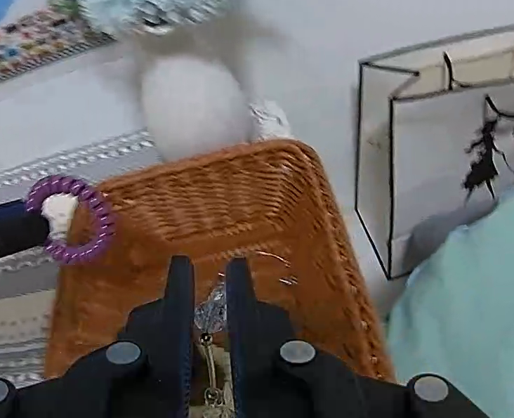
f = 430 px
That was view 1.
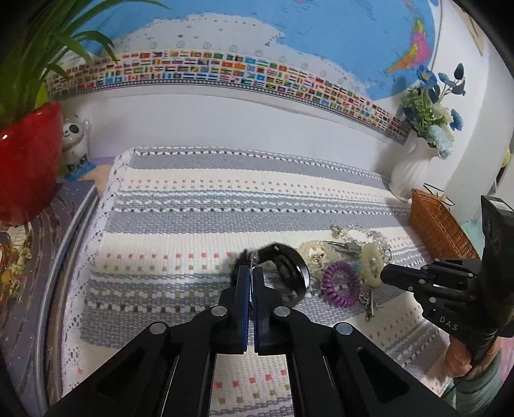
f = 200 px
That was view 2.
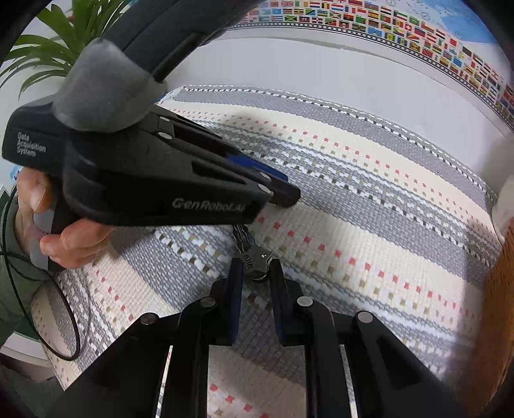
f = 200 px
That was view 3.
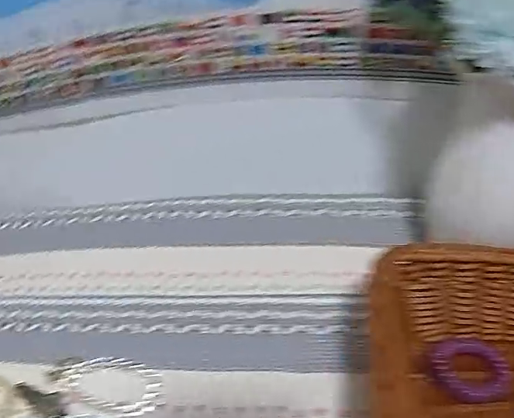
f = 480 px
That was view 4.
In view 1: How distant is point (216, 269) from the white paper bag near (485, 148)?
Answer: around 34.8 centimetres
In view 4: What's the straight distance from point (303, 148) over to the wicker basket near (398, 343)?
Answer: around 22.7 centimetres
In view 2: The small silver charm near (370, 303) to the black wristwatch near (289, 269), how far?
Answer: around 11.8 centimetres
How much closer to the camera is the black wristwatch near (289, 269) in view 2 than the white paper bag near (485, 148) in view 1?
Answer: 29.0 centimetres
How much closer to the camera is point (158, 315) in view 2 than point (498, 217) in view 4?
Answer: 17.1 centimetres
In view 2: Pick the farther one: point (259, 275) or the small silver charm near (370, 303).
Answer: the small silver charm near (370, 303)
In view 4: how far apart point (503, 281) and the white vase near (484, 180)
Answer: around 6.7 centimetres
